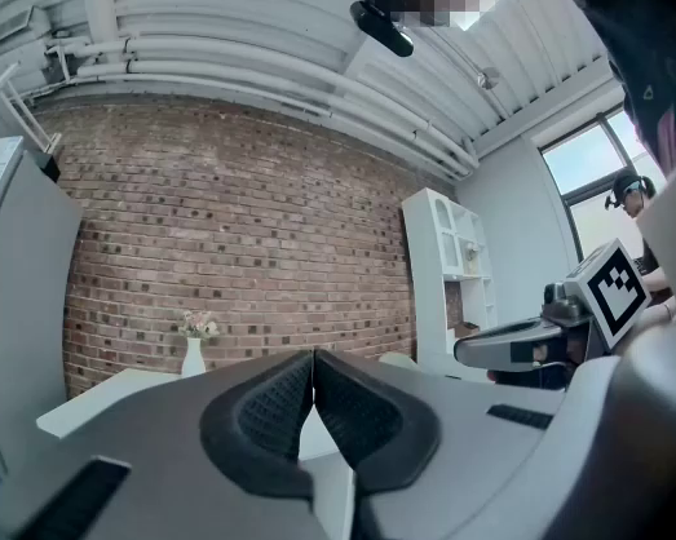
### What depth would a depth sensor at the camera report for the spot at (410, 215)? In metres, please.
1.62

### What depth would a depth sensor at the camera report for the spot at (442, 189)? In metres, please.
2.39

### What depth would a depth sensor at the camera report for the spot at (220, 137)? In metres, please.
1.02

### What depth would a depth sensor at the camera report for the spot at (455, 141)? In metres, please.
2.23

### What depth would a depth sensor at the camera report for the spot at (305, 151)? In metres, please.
1.36

